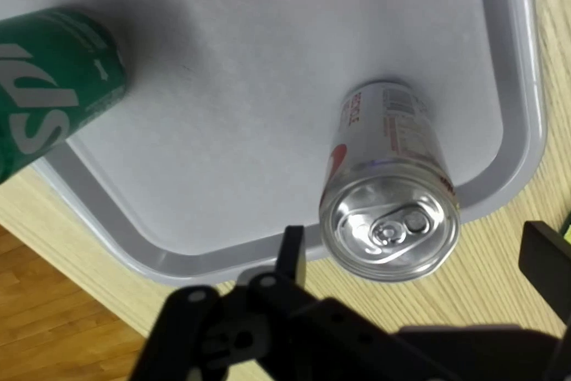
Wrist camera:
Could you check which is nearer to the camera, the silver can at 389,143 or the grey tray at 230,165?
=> The silver can, by the look of it.
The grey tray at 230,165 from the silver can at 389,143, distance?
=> Around 141 mm.
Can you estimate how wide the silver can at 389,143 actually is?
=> Looks like 50 mm.
